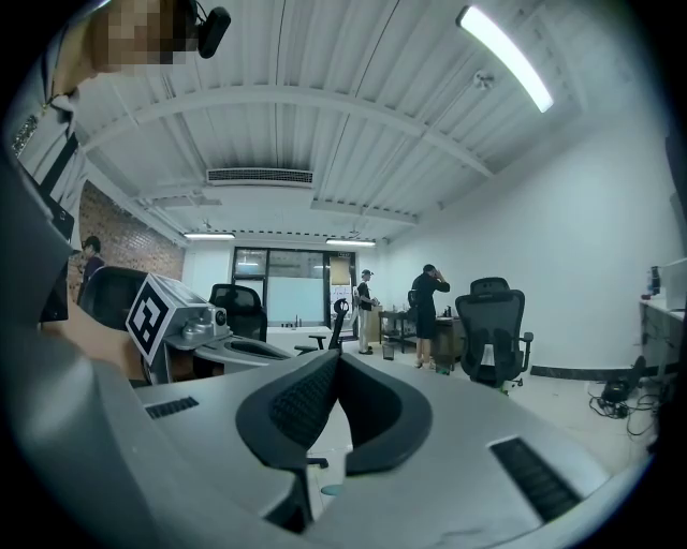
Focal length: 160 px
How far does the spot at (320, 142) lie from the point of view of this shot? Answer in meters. 1.6
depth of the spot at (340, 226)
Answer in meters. 3.9
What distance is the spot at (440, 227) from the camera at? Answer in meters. 2.7
